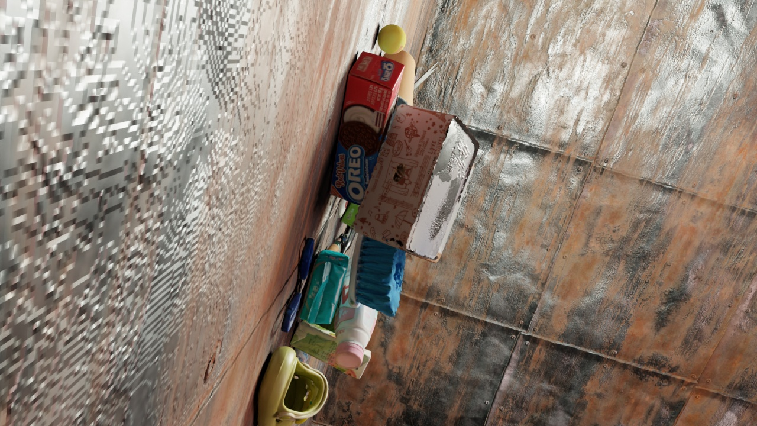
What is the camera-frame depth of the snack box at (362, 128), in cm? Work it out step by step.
Edges: (379, 55), (341, 198)
Physical span across the view ≈ 18.9 cm
Span in the image = √((379 − 341)² + (198 − 55)²) = 148 px
Focal length ≈ 540 px
Depth = focal length × physical span ÷ span in the image = 540 × 18.9 ÷ 148 = 69.0 cm
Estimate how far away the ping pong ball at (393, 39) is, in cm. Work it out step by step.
Edges: (391, 24), (391, 54)
Physical span across the view ≈ 4.3 cm
Span in the image = 54 − 24 = 30 px
Depth = focal length × physical span ÷ span in the image = 540 × 4.3 ÷ 30 = 77.4 cm
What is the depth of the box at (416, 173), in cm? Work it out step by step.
Edges: (443, 113), (395, 247)
Physical span across the view ≈ 19.9 cm
Span in the image = √((443 − 395)² + (247 − 113)²) = 142 px
Depth = focal length × physical span ÷ span in the image = 540 × 19.9 ÷ 142 = 75.7 cm
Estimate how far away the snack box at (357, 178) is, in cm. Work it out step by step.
Edges: (369, 126), (341, 221)
Physical span across the view ≈ 20.5 cm
Span in the image = √((369 − 341)² + (221 − 126)²) = 99 px
Depth = focal length × physical span ÷ span in the image = 540 × 20.5 ÷ 99 = 111.8 cm
